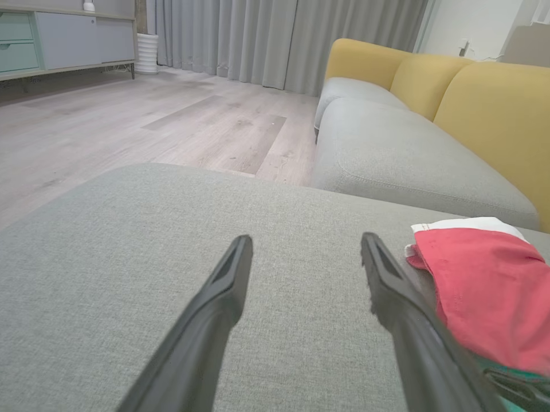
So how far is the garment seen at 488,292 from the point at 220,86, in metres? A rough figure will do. approx 3.38 metres
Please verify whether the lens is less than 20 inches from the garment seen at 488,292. Yes.
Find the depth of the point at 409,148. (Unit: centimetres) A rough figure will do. Approximately 80 centimetres.
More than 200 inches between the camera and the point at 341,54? No.
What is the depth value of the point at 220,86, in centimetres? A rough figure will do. About 320 centimetres.
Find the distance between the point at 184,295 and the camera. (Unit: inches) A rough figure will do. Estimated at 10 inches.
